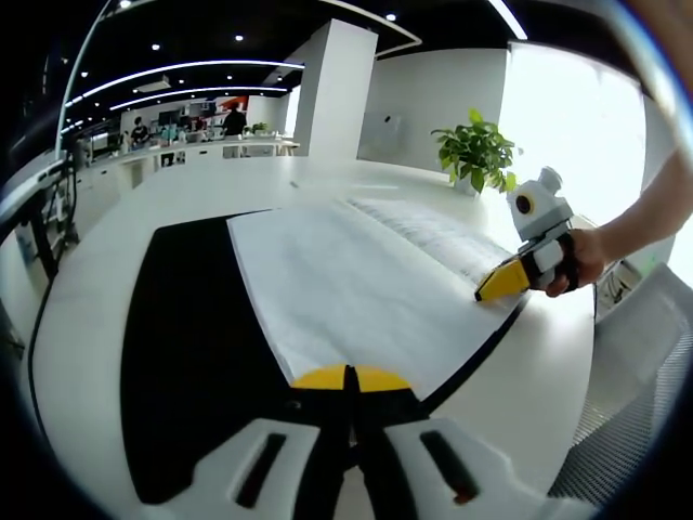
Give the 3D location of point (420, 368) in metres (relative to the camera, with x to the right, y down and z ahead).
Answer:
(0.044, 0.067, 0.126)

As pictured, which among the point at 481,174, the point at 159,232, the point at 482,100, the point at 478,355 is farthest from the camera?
the point at 482,100

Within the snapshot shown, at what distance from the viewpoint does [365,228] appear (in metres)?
0.29

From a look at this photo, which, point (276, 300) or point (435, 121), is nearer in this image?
point (276, 300)

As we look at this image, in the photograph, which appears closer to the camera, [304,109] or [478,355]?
[478,355]

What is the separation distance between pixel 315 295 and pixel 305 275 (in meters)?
0.03

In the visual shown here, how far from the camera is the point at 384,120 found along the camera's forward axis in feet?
9.80

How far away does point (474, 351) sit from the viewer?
0.451 ft

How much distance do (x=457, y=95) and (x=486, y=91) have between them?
42.9cm

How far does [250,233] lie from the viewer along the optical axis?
0.823 feet

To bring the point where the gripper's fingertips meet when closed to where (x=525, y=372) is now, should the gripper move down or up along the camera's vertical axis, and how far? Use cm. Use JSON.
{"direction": "down", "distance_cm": 3.0}

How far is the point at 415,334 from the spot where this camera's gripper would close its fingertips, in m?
0.06

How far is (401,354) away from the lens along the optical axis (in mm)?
134

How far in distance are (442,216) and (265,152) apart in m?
3.94

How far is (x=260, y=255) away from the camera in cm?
21.5

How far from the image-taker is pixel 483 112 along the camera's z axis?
75.53 inches

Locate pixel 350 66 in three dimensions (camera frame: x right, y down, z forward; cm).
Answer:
(0.8, -248.1, 214.2)

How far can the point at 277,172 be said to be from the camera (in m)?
0.59

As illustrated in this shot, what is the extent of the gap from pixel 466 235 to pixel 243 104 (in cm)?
750.8

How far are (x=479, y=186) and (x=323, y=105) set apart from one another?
2.42 m

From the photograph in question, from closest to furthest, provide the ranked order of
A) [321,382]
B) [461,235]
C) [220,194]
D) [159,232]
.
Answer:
[321,382], [159,232], [461,235], [220,194]

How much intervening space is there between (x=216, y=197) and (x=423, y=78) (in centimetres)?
351.5

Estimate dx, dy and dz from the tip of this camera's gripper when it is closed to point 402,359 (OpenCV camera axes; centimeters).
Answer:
(3.0, 0.4, 1.6)

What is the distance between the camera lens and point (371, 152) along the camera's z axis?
132.27 inches

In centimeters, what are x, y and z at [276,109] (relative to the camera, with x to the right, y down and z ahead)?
(-227.6, -469.3, 573.6)

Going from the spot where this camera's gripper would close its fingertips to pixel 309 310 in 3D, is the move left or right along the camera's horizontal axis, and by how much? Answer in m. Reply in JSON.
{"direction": "left", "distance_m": 0.033}
